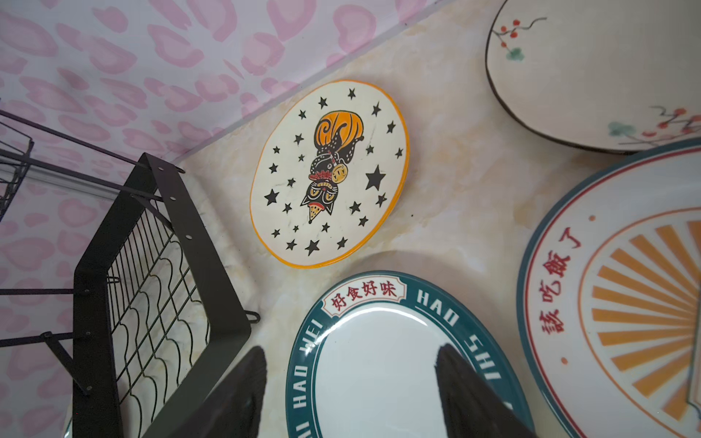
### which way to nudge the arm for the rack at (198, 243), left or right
left

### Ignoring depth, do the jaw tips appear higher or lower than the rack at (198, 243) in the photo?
The jaw tips are lower in the photo.

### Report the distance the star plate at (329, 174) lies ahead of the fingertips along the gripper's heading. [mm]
Estimated 234 mm.

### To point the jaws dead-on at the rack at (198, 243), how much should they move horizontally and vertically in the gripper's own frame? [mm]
It's 202 mm to the left and 90 mm down.

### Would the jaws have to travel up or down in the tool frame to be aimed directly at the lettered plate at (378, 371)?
Go down.

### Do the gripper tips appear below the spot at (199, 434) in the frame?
No.

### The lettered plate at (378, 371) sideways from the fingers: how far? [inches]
Close to 1.2 in to the right.

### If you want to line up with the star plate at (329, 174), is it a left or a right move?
Should be left.

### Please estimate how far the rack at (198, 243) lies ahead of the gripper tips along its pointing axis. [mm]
That'd be 227 mm.

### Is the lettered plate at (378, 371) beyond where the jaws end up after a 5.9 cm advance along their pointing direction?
Yes.

